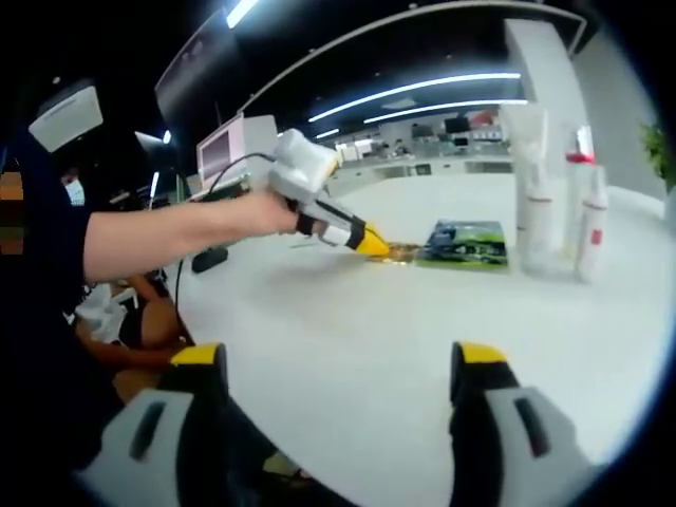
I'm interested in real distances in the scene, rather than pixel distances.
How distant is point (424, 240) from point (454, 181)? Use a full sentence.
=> In the real scene, point (454, 181) and point (424, 240) are separated by 59.3 centimetres, point to point.
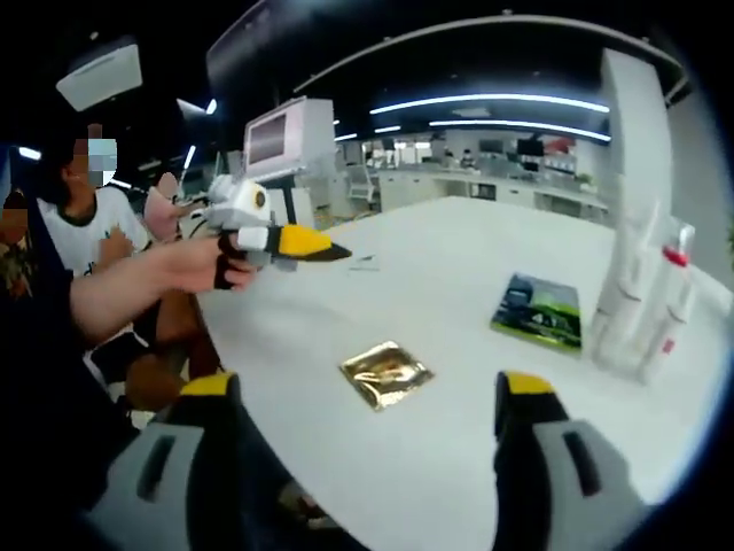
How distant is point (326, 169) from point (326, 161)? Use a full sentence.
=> In the real scene, point (326, 161) and point (326, 169) are separated by 15.6 centimetres, point to point.
